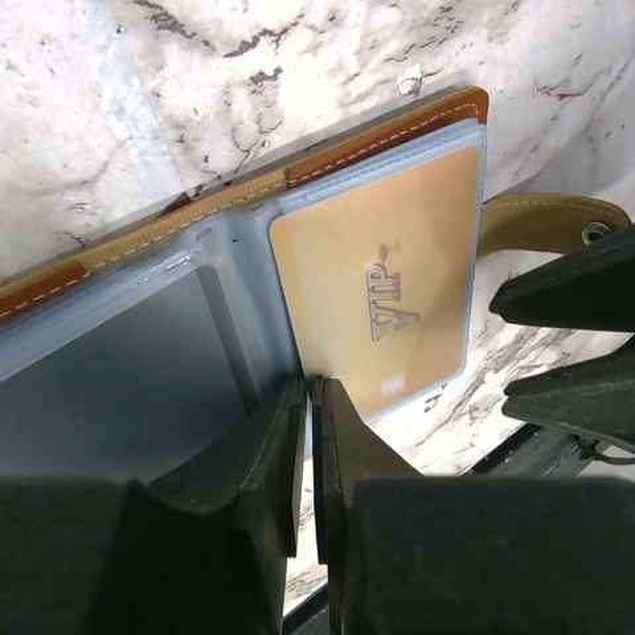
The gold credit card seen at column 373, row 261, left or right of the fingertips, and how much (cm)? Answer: right: 1.7
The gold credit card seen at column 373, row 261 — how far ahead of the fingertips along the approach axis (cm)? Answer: 1.2
